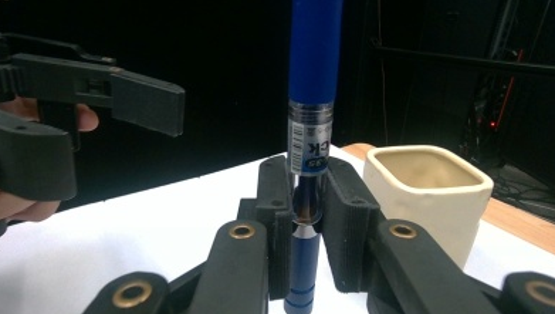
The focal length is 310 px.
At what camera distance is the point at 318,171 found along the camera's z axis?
0.253ft

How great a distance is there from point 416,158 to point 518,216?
0.233 meters

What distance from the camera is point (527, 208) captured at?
1.588 m

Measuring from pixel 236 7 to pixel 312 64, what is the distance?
1.172 metres

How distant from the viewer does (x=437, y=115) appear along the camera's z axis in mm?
1434

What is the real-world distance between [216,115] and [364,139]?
751 mm

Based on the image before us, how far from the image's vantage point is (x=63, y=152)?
0.090 metres

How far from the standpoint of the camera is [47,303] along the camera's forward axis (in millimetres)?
253

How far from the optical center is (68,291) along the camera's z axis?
26.5 cm

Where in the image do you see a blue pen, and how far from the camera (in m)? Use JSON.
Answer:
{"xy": [312, 84], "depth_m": 0.068}

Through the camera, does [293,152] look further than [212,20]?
No

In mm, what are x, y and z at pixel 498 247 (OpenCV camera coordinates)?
(236, 97, 331)

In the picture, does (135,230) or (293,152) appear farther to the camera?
(135,230)

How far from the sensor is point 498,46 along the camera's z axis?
5.723ft

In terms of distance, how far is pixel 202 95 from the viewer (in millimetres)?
1136

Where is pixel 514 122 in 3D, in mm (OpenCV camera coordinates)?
(1399, -201, 1847)

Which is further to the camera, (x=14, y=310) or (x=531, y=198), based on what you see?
(x=531, y=198)

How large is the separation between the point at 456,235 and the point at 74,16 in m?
1.036
